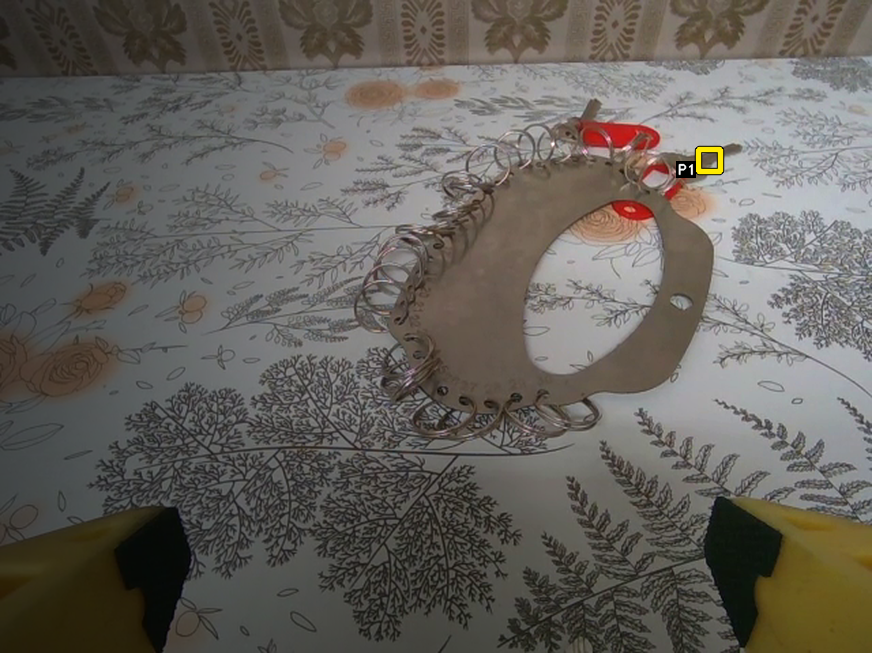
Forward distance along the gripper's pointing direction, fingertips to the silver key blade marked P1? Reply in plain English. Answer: Moving straight along its axis, the tool tip reaches the level of the silver key blade marked P1 after 22.6 cm.
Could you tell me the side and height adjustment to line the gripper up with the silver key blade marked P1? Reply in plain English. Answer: In the plane at right angles to the fingers, the tool must move to align with the silver key blade marked P1 by 14.6 cm to the right and 3.2 cm up.
